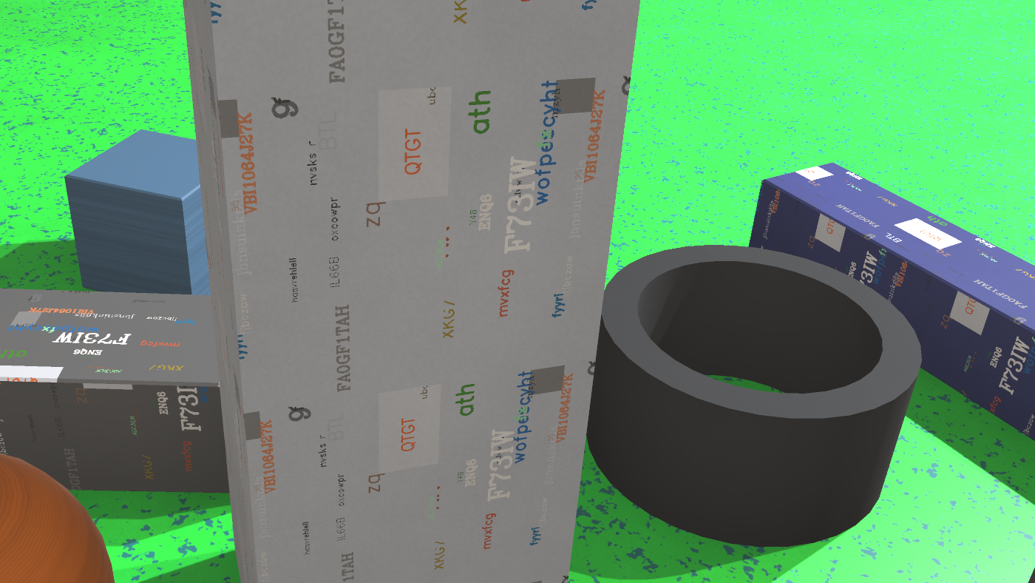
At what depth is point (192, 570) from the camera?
0.976 feet

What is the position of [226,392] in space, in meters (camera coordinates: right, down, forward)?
(-0.066, 0.023, 0.246)

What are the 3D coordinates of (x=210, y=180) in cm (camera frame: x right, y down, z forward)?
(-5.9, -2.2, 20.9)

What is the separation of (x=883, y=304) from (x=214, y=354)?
0.694 feet

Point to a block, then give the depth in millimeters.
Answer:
(140, 217), 392 millimeters

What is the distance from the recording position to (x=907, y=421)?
378 millimetres

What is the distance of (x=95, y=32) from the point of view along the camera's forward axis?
2.203ft

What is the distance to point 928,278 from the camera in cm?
39.5

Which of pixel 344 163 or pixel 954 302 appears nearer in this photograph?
pixel 344 163

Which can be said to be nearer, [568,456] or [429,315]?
[429,315]

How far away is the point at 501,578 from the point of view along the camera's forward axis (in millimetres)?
243

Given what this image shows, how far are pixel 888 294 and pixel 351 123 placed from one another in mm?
293

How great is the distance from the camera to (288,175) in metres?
0.176

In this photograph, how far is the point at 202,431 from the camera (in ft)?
1.022

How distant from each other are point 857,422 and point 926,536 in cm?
5.5

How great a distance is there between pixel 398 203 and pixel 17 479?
0.113 m

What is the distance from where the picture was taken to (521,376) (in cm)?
21.4
